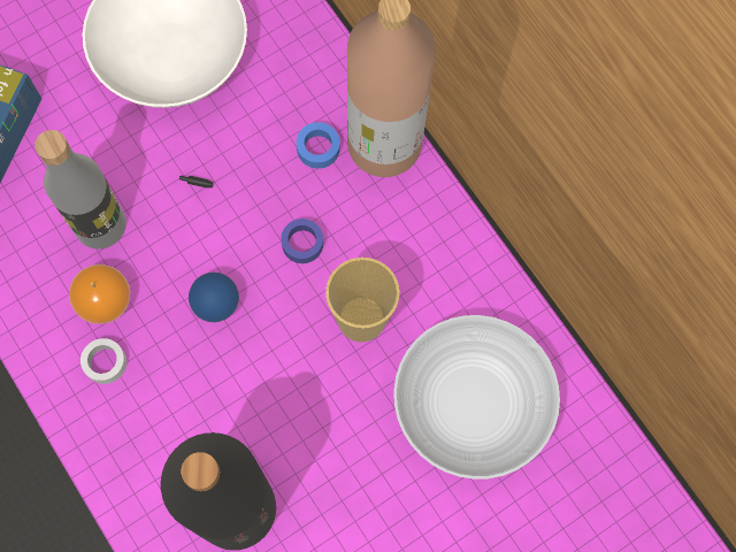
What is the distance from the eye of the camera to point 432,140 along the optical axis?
235.9cm

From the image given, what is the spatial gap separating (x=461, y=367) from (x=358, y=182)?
0.820 feet

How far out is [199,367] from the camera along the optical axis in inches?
50.73

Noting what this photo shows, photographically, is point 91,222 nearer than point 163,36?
Yes

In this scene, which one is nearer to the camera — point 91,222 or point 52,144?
point 52,144

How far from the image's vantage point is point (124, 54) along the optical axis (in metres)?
1.390

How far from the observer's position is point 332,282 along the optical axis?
3.992 ft

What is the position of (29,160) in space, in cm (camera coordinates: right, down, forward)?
(-39.6, -13.5, 135.7)

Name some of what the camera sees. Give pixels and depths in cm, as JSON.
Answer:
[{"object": "ball", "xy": [213, 297], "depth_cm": 125.5}, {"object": "bowl", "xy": [163, 47], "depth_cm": 139.8}]

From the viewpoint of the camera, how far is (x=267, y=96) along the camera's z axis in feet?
4.547

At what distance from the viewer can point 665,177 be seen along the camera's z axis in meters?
1.549

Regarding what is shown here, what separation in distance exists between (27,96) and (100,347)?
30.7cm

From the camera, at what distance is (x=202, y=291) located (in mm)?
1258

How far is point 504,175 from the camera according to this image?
210.9 cm

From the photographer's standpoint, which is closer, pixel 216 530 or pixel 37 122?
pixel 216 530

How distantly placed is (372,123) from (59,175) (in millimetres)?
325

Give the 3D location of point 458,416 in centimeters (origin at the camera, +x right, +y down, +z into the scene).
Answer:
(9.9, 15.5, 127.3)

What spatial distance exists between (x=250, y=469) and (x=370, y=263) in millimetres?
296
